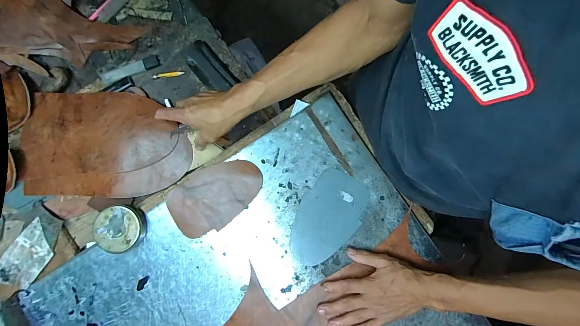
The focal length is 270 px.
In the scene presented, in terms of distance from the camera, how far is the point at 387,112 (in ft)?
1.249

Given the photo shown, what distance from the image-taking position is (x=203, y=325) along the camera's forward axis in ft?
1.443

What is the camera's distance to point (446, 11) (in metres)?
0.189

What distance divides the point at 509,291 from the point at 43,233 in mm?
717

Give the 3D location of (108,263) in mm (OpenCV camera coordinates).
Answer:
(-308, 170, 455)

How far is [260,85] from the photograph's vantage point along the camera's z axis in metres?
0.380

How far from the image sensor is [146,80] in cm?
51.9

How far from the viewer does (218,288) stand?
44.9 cm

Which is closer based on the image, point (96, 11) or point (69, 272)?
point (69, 272)

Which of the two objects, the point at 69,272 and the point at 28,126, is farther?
the point at 28,126

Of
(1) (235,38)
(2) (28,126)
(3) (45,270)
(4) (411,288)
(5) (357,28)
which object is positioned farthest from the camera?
(1) (235,38)

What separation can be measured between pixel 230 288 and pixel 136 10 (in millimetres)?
587

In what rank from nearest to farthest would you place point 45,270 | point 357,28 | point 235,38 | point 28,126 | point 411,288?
point 357,28
point 411,288
point 45,270
point 28,126
point 235,38

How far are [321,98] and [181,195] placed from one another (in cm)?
29.4

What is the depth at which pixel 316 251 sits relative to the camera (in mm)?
454

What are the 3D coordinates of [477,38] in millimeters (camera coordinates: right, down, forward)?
(129, -86, 185)

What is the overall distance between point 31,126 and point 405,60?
2.138 ft

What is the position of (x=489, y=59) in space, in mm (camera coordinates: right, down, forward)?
(140, -73, 189)

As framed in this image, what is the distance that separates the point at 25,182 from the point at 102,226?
0.650 feet

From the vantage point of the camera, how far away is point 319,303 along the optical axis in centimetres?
43.9

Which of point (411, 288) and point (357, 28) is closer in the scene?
point (357, 28)

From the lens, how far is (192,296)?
44.7 cm

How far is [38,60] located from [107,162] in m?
0.280
